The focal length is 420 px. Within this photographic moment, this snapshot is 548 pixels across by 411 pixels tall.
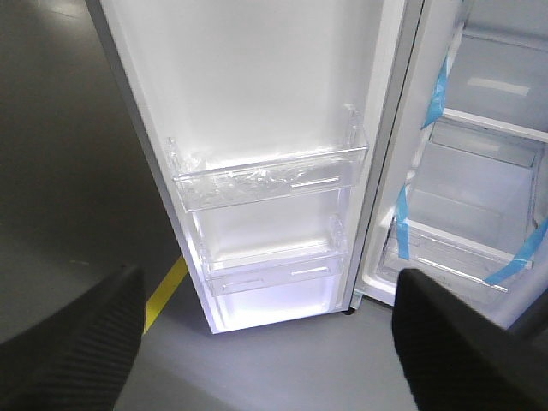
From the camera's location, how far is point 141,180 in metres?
1.538

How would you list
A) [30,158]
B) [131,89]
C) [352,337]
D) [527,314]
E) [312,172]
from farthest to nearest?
[30,158], [352,337], [527,314], [312,172], [131,89]

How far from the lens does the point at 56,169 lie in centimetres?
160.8

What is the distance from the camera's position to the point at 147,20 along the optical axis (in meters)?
0.431

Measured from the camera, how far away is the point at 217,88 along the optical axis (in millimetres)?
519

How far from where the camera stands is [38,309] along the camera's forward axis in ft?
4.066

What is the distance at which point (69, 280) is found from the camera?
1293 millimetres

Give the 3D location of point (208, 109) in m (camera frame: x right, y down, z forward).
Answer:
(-0.085, -0.107, 0.539)

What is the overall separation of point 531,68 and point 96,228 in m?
1.302

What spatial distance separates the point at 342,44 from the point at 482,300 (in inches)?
30.38

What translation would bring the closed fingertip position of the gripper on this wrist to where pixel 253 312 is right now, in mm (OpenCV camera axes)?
(-54, 257, 905)

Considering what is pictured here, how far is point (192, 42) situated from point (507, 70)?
79.4 cm

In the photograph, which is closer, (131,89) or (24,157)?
(131,89)

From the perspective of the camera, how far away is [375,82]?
1.722 ft

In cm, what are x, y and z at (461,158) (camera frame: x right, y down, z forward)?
(49.1, -9.3, 113.8)

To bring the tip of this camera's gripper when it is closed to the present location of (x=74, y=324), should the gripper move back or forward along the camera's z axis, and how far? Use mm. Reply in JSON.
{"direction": "back", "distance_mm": 34}

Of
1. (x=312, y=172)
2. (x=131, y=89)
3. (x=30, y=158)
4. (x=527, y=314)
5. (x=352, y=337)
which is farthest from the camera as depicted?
(x=30, y=158)

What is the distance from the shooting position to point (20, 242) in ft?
4.591

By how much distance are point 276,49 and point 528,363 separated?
0.464 metres

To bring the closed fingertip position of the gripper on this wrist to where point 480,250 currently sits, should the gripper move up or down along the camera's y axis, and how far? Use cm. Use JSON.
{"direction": "down", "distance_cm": 8.7}

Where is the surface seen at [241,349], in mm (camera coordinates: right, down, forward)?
(-90, 417, 1144)

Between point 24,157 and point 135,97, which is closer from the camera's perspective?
point 135,97

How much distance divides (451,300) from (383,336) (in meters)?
1.083

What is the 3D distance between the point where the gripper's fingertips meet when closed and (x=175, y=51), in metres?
0.410

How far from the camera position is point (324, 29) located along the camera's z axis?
48.6 centimetres

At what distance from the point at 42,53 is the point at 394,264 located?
6.719ft

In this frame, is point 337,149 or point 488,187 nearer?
point 337,149
